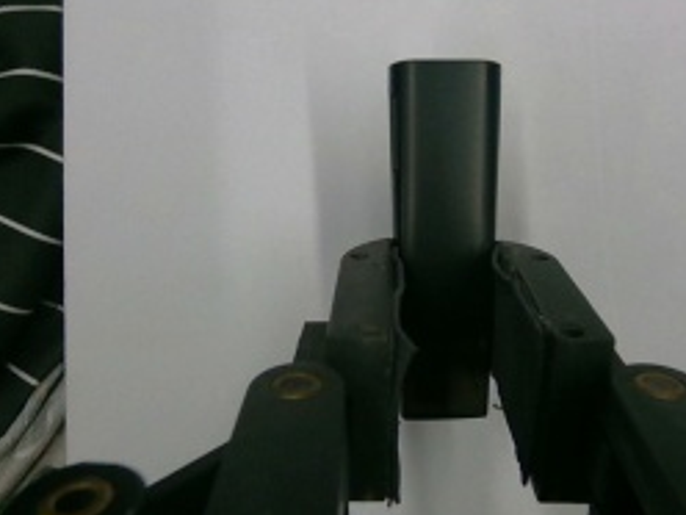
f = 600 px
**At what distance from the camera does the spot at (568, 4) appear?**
About 13.3 centimetres

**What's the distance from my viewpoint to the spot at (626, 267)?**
About 12.8 centimetres

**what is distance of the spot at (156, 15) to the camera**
About 14.2 centimetres

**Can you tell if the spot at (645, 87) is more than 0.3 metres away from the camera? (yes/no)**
No

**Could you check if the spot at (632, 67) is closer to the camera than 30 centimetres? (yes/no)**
Yes

